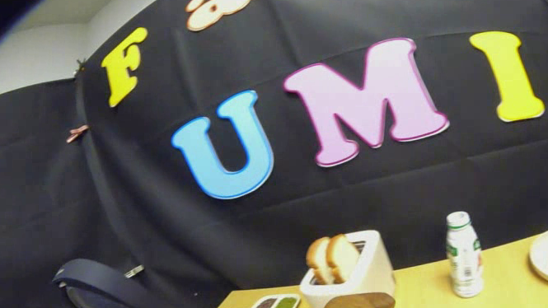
Work out how far the spot at (448, 50) is from the small bottle at (463, 254).
As the crow flies, the spot at (448, 50) to the small bottle at (463, 254) is 24.1 inches.
How much distance separates the camera from the small bottle at (463, 254)?
The range from the camera to the small bottle at (463, 254) is 13.9 inches.
Guess how far the spot at (357, 91) is from the lens.
From the look of it, the spot at (357, 91) is 26.4 inches from the camera.
Depth reading at the spot at (255, 299)?
The range from the camera to the spot at (255, 299) is 28.2 inches.
distance from the spot at (357, 91) to the spot at (327, 214)?
The real-world distance between the spot at (357, 91) and the spot at (327, 214) is approximately 15.7 inches.
